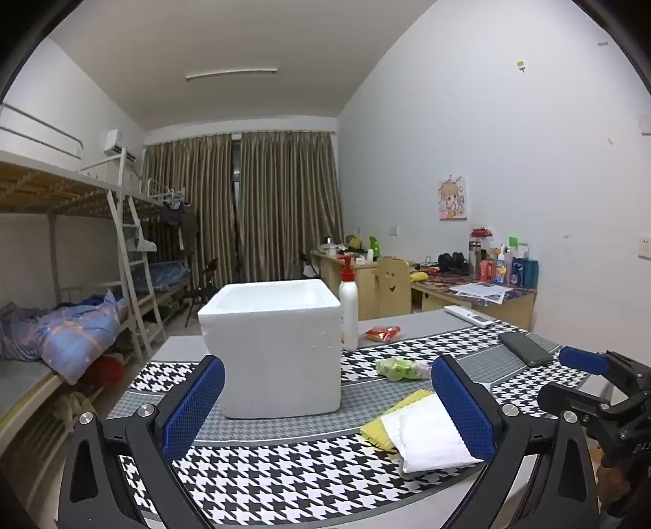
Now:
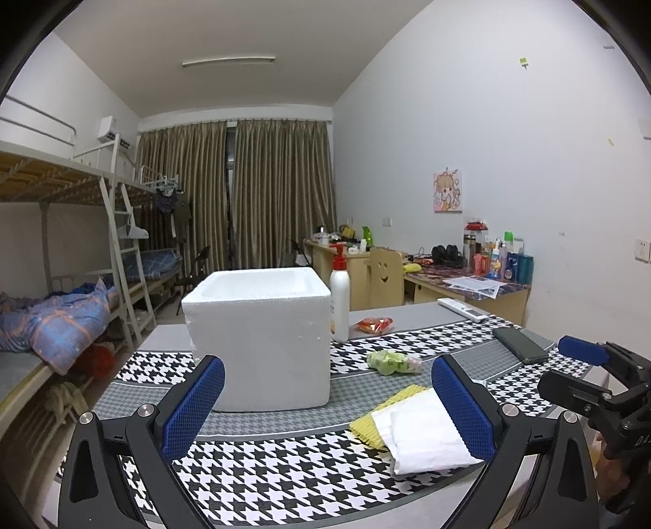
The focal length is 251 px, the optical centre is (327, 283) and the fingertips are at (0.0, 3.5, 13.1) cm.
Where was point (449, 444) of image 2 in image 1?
[456, 443]
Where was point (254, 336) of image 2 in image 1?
[268, 345]
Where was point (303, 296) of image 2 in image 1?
[314, 307]
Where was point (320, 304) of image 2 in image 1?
[330, 314]
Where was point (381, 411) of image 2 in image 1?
[390, 414]
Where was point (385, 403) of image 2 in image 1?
[394, 407]
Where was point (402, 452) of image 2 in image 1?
[410, 452]
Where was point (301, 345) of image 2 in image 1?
[312, 354]
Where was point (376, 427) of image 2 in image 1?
[385, 430]
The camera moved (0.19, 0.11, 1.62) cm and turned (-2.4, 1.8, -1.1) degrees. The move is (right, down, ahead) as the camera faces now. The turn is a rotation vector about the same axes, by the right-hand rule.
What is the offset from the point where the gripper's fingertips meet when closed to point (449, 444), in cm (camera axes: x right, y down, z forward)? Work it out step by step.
Match in image 1: (456, 443)
Lens distortion: too large to triangulate
Depth by eye ≈ 17.0 cm
Right of the camera ≈ 10.8 cm
Down from the camera ≈ 14.3 cm
From the fingertips = (right, down, depth) - fingertips = (10.8, 14.3, 17.0) - (0.0, 3.5, 13.1) = (10.8, 10.8, 3.9) cm
Between the fingers? no
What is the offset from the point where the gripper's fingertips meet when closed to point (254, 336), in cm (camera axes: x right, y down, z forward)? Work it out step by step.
Match in image 1: (268, 345)
Lens distortion: small
Corrected for the turn = (268, 345) rotated by (2.4, -1.8, 1.1) degrees = (259, 333)
Parallax in x = 259 - 254 = 5 px, too small to triangulate
Depth by eye ≈ 26.9 cm
Right of the camera ≈ -8.2 cm
Down from the camera ≈ 5.9 cm
From the fingertips = (right, down, depth) - fingertips = (-8.2, 5.9, 26.9) - (0.0, 3.5, 13.1) = (-8.2, 2.4, 13.8) cm
Between the fingers? no
